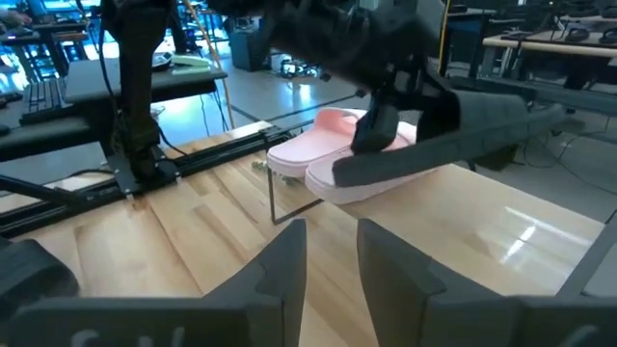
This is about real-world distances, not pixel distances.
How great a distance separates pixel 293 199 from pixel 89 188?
1.472 ft

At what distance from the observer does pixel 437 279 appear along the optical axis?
0.213 ft

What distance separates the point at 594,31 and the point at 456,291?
298.3cm

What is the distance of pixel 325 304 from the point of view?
1.414ft

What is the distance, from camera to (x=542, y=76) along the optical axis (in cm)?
222.1

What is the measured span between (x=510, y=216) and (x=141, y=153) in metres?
0.75

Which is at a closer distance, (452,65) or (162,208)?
(162,208)

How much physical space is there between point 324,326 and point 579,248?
43.2cm

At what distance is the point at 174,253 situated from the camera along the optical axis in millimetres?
529

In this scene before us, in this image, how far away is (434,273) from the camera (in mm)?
68

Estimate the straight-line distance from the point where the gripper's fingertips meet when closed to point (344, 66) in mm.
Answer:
218

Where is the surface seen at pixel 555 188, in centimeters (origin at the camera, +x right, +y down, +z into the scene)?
(157.4, 8.5, 195.0)

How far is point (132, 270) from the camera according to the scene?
19.62 inches

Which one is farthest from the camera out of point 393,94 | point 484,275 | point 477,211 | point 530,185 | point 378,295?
point 530,185

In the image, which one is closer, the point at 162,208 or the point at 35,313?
the point at 35,313

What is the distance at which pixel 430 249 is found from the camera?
510mm

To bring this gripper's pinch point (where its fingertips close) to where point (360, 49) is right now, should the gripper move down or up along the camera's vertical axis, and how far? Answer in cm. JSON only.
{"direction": "up", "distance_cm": 13.0}

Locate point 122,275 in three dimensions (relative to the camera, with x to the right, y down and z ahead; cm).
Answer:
(-29.1, 15.9, 49.1)

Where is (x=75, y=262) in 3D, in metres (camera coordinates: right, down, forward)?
(-0.387, 0.147, 0.518)

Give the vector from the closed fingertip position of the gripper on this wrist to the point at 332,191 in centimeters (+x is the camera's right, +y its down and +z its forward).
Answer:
(2.0, 0.1, 25.8)

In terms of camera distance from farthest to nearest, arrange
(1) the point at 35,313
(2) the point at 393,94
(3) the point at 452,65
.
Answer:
(3) the point at 452,65 > (2) the point at 393,94 > (1) the point at 35,313

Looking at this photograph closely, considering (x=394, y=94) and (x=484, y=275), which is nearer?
(x=394, y=94)

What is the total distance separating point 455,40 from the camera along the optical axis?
2684mm

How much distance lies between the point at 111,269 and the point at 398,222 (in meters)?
0.49

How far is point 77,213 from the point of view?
632 millimetres

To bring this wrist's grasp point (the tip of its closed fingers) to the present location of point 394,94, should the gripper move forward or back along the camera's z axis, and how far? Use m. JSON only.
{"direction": "forward", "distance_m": 0.187}

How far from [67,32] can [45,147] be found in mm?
3255
